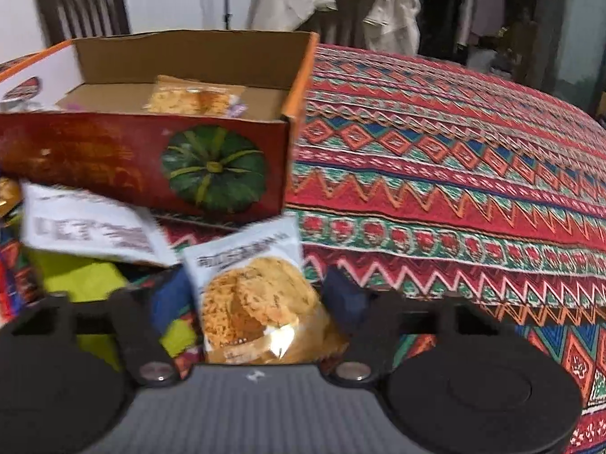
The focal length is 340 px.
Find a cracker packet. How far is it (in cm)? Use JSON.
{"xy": [261, 314], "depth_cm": 11.5}
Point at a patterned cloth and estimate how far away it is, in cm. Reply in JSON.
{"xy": [436, 179], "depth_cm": 23.6}
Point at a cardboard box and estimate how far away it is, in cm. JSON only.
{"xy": [191, 164], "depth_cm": 17.6}
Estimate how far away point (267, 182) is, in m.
0.174
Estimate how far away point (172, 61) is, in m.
0.375
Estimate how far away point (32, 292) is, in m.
0.151
